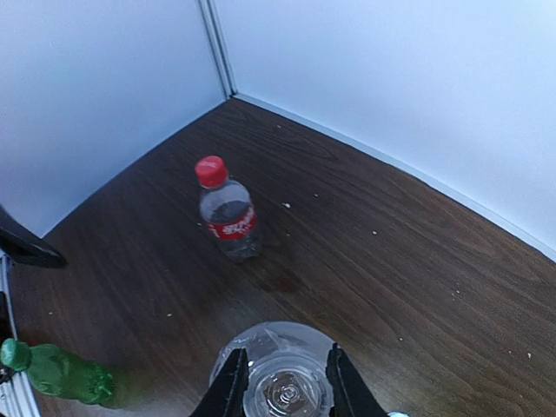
Before I do anything, I need to know how wide the bottle at (228, 215) is. (Unit: cm) Return JSON.
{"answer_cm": 5.7}
Before I do anything, I need to know how wide the red cap is. (Unit: cm) Return JSON.
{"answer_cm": 3.0}
Estimate depth: the red cap. (Unit: cm) Return JSON.
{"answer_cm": 28.6}
Depth of the bottle at (228, 215) from the viewer? (Unit: cm) Return JSON.
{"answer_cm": 32.1}
